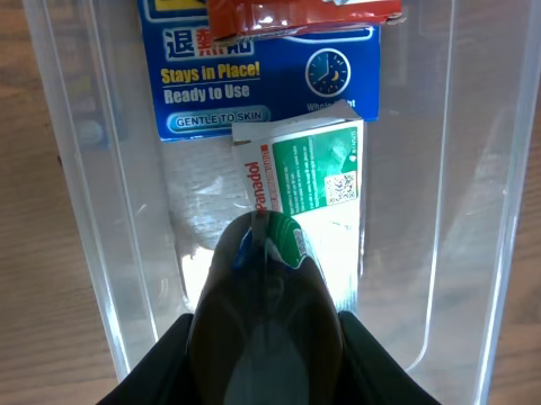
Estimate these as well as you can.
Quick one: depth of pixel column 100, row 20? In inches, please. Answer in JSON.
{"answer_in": 6.7}
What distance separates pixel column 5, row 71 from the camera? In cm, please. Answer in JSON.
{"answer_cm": 17.0}
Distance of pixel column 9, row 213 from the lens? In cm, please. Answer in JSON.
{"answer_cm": 18.9}
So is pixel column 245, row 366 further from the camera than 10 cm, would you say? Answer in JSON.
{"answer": false}
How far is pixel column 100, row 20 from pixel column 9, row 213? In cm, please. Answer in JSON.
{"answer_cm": 11.1}
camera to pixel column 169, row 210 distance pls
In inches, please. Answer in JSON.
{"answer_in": 8.0}
